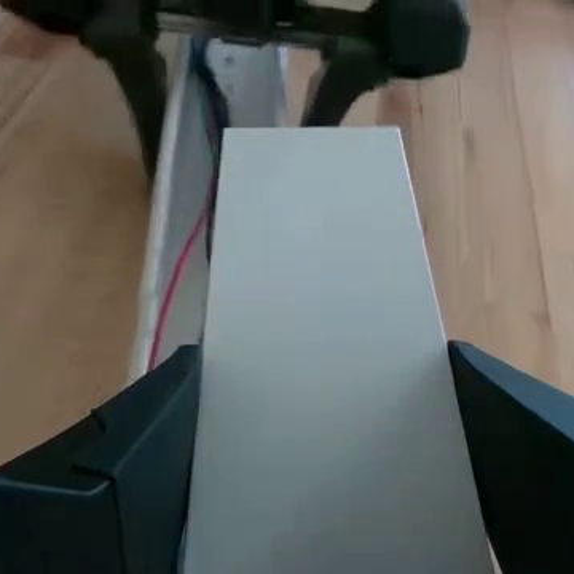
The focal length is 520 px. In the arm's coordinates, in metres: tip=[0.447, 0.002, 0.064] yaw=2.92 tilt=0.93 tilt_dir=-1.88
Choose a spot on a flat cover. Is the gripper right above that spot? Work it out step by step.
Flat cover: at (319, 334)
Where the gripper would land: (344, 376)
Error right in the picture ≈ -0.007 m
Error up in the picture ≈ 0.005 m
Picture right, in the arm's axes = (cos(yaw), sin(yaw)) = (cos(2.92), sin(2.92)) = (-0.976, 0.220)
Picture up, in the arm's axes = (-sin(yaw), cos(yaw)) = (-0.220, -0.976)
Move = error right * picture right + error up * picture up = -0.007 * (-0.976, 0.220) + 0.005 * (-0.220, -0.976) = (0.006, -0.006) m
Goal = tip + move = (0.447, 0.002) + (0.006, -0.006) = (0.453, -0.004) m
Length of the move = sqrt(0.006^2 + (-0.006)^2) = 0.008 m
Lined up (within 0.02 m)? 0.008 < 0.02, so yes
